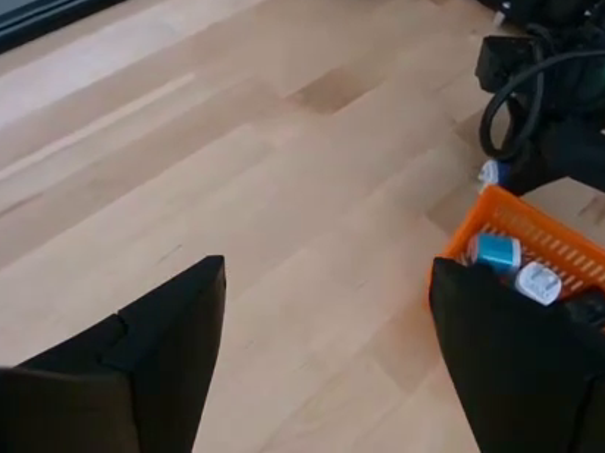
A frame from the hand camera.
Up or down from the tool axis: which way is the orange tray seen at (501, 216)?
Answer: down
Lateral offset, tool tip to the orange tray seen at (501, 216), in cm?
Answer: right by 17.4
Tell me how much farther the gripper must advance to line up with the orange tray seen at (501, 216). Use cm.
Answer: 27.3
